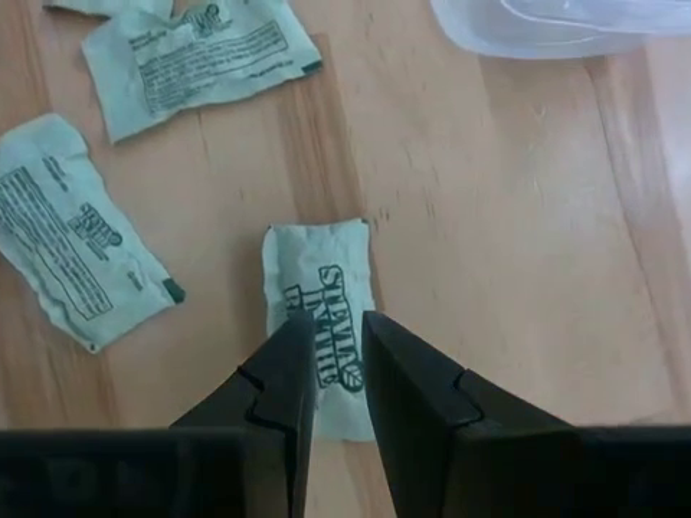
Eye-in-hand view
The spot at [33, 190] lies at roughly 10.7 centimetres from the camera.
The spot at [174, 297] lies at roughly 11.5 centimetres from the camera.
The spot at [290, 295] lies at roughly 12.0 centimetres from the camera.
